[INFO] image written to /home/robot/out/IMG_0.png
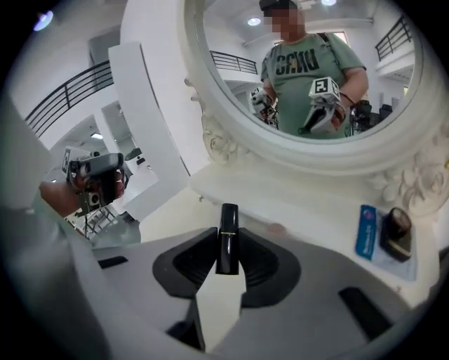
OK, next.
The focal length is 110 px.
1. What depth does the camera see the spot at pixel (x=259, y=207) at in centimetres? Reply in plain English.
Seen from the camera, the spot at pixel (x=259, y=207) lies at a depth of 20.6 cm.
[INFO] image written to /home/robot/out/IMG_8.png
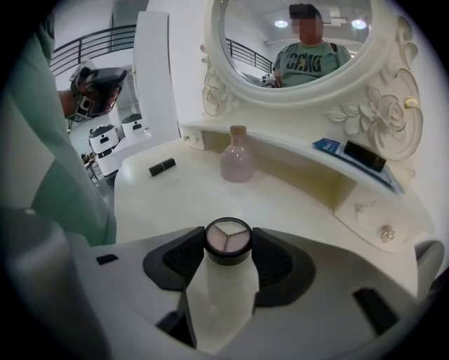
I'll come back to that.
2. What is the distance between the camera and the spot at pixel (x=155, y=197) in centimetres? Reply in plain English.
From the viewpoint of this photo, the spot at pixel (x=155, y=197) is 18.9 cm away.
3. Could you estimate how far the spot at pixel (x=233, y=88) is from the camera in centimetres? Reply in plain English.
The camera depth at the spot at pixel (x=233, y=88) is 27.3 cm.
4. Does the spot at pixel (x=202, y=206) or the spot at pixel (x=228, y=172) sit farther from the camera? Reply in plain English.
As for the spot at pixel (x=202, y=206) and the spot at pixel (x=228, y=172), the farther away is the spot at pixel (x=228, y=172).
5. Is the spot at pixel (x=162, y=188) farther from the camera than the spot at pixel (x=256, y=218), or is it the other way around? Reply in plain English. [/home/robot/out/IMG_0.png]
In terms of distance to the camera, between the spot at pixel (x=162, y=188) and the spot at pixel (x=256, y=218) the larger belongs to the spot at pixel (x=162, y=188).
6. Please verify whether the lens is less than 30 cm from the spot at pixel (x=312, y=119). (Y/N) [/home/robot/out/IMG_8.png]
Y
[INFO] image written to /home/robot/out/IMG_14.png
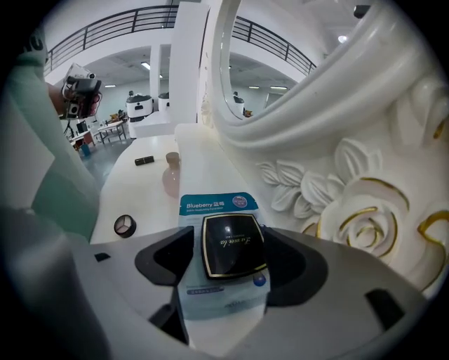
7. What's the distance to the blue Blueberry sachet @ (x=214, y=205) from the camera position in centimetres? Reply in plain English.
From the viewpoint of this photo, the blue Blueberry sachet @ (x=214, y=205) is 15.1 cm away.
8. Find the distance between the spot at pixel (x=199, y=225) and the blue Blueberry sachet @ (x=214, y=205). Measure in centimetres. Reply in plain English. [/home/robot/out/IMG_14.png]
distance from the spot at pixel (x=199, y=225) to the blue Blueberry sachet @ (x=214, y=205) is roughly 3.7 cm
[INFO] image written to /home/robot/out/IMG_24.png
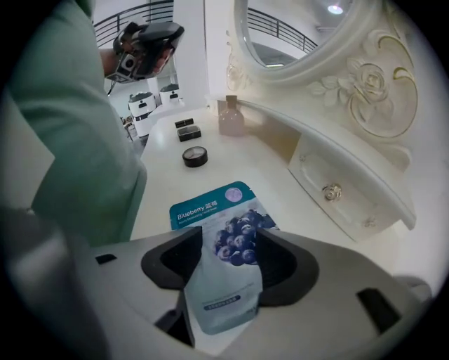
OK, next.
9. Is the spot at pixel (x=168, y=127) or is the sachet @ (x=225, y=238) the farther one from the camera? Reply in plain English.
Of the spot at pixel (x=168, y=127) and the sachet @ (x=225, y=238), the more distant from the viewpoint is the spot at pixel (x=168, y=127).
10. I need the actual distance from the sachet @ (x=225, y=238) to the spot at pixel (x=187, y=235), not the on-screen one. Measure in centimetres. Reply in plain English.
Between the sachet @ (x=225, y=238) and the spot at pixel (x=187, y=235), the distance is 4.3 cm.
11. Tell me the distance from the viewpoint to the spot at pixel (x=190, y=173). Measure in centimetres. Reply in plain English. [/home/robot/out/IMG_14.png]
Seen from the camera, the spot at pixel (x=190, y=173) lies at a depth of 20.7 cm.
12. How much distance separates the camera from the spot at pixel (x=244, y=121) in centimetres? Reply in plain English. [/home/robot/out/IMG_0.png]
The z-distance from the camera to the spot at pixel (x=244, y=121) is 22.6 cm.
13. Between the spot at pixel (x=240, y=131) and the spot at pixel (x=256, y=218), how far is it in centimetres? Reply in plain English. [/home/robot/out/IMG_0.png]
The real-world distance between the spot at pixel (x=256, y=218) and the spot at pixel (x=240, y=131) is approximately 19.5 cm.
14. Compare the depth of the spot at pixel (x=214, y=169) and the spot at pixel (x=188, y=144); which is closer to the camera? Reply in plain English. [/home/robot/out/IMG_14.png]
Of the spot at pixel (x=188, y=144) and the spot at pixel (x=214, y=169), the one nearer the lens is the spot at pixel (x=214, y=169).
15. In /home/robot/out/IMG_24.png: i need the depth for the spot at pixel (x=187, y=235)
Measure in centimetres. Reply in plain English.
The spot at pixel (x=187, y=235) has a depth from the camera of 8.5 cm.
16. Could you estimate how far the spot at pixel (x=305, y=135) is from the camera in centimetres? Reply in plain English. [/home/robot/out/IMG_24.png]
The distance from the camera to the spot at pixel (x=305, y=135) comes out to 10.8 cm.
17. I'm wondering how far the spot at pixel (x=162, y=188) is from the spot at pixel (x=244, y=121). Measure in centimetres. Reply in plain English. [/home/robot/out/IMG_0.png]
The vector from the spot at pixel (x=244, y=121) to the spot at pixel (x=162, y=188) has a length of 83.7 cm.
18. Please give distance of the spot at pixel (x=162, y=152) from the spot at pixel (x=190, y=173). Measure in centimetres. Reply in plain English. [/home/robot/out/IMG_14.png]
The Euclidean distance from the spot at pixel (x=162, y=152) to the spot at pixel (x=190, y=173) measures 32.8 cm.
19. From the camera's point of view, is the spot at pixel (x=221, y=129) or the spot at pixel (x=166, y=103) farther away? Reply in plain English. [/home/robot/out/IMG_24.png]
In terms of distance to the camera, between the spot at pixel (x=166, y=103) and the spot at pixel (x=221, y=129) the larger belongs to the spot at pixel (x=166, y=103).
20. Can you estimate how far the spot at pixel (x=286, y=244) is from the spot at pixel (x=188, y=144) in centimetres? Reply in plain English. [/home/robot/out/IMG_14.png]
The real-world distance between the spot at pixel (x=188, y=144) and the spot at pixel (x=286, y=244) is approximately 32.4 cm.
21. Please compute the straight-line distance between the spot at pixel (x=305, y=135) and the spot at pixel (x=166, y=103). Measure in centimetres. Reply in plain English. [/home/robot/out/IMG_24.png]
Measured point to point, the spot at pixel (x=305, y=135) and the spot at pixel (x=166, y=103) are 251.6 cm apart.
